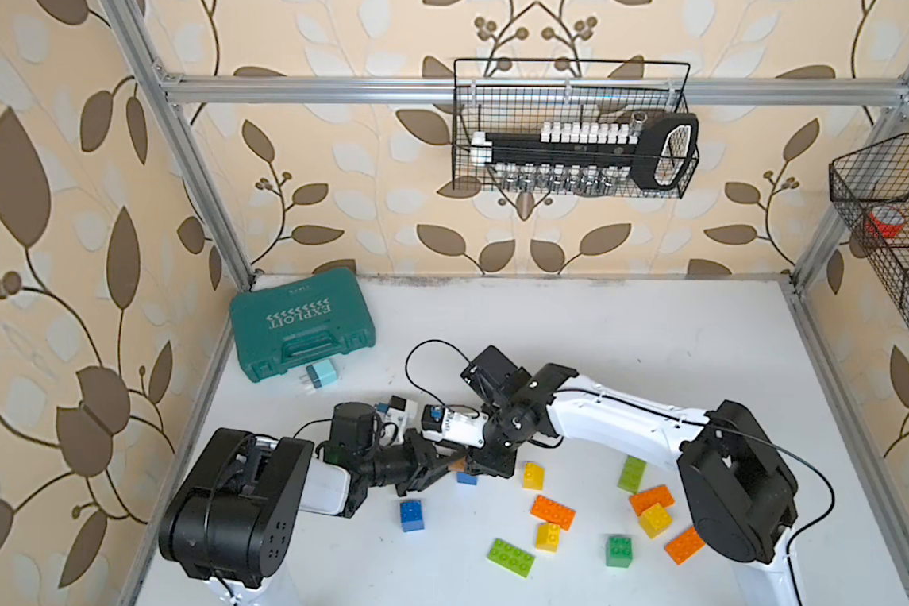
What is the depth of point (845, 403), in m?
1.09
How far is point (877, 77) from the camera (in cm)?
93.6
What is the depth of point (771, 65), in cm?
91.7
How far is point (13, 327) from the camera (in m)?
0.67
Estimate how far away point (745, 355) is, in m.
1.11
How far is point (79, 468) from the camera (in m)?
0.78
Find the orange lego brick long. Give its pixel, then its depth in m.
(545, 507), 0.907 m
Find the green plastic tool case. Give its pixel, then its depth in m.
(286, 327), 1.087 m
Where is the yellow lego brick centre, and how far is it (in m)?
(546, 539), 0.862 m
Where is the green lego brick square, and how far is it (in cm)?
(620, 547), 84.0 cm
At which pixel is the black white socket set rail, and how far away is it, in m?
(658, 151), 0.848 m
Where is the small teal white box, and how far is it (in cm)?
(323, 373), 105.4 cm
